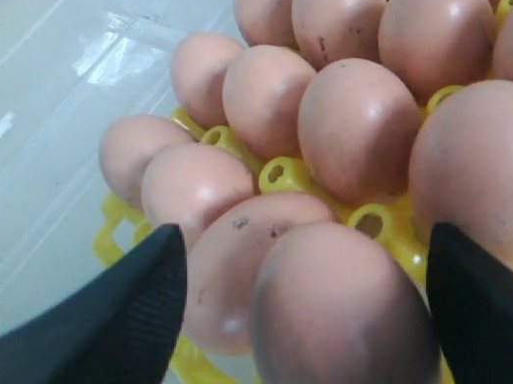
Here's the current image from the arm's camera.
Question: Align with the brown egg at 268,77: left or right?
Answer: Left

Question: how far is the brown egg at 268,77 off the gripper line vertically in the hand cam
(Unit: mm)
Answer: Up: 27 millimeters

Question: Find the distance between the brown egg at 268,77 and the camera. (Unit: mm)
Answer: Approx. 177 millimeters

